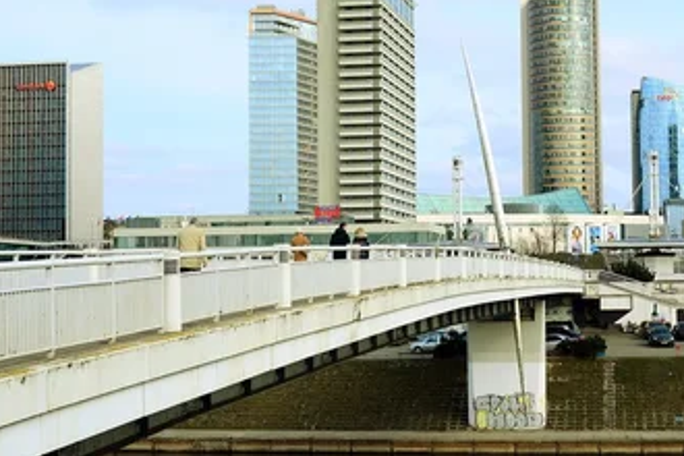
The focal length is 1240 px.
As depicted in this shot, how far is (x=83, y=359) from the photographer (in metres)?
14.1

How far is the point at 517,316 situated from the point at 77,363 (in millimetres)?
41931

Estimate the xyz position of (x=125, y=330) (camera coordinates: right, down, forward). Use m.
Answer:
(-2.76, 1.32, 16.20)

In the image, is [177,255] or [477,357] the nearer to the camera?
[177,255]

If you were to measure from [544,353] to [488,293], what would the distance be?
2063 cm

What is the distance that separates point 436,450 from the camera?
193ft

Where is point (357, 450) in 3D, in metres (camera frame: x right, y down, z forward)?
(0.74, 10.53, 58.92)

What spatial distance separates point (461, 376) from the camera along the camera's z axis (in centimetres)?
6826

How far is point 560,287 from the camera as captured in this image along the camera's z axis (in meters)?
64.8

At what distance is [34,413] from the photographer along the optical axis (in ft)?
42.7

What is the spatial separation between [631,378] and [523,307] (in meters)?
7.75

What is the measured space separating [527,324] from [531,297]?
2810 millimetres

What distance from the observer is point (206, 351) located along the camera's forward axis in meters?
17.9

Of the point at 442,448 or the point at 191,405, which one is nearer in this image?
the point at 191,405

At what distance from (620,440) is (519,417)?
5661 millimetres

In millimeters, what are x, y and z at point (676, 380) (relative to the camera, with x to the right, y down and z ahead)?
(17229, 7862, 63073)

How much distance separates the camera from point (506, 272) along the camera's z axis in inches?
1868

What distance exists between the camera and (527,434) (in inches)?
2320

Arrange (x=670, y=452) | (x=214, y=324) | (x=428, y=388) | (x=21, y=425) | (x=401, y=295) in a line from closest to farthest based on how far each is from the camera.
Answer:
(x=21, y=425) → (x=214, y=324) → (x=401, y=295) → (x=670, y=452) → (x=428, y=388)

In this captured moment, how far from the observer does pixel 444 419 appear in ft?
204

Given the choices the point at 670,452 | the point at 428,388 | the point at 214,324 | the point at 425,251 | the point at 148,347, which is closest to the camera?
the point at 148,347

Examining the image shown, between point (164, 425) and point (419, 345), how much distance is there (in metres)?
59.5
